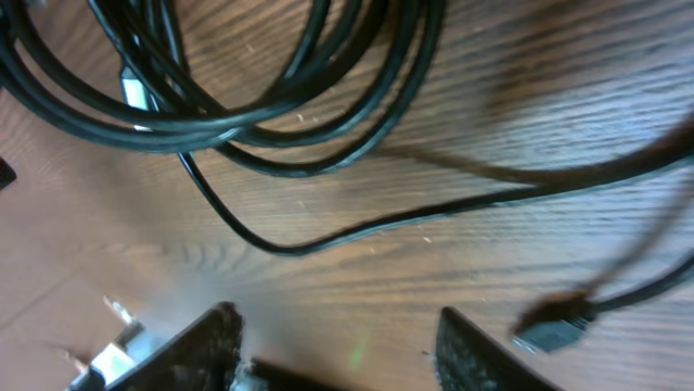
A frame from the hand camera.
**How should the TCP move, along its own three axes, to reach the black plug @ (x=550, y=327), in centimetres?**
right by 8.6 cm, down by 4.0 cm and forward by 3.8 cm

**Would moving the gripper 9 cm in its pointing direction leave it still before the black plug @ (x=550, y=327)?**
no

